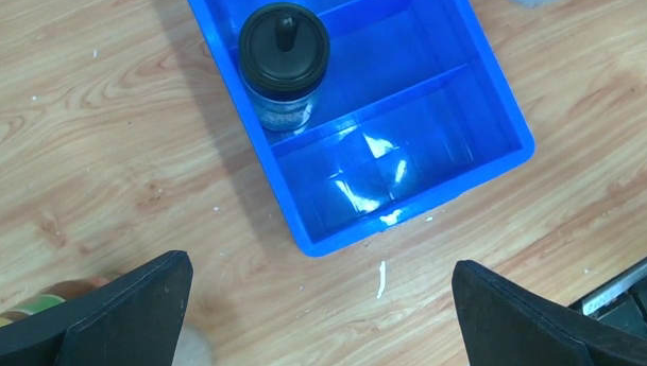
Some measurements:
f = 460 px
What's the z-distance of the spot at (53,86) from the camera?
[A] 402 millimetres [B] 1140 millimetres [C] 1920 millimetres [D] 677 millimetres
[A] 402 millimetres
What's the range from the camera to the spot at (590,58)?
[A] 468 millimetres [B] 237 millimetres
[A] 468 millimetres
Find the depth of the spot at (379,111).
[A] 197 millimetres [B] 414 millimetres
[B] 414 millimetres
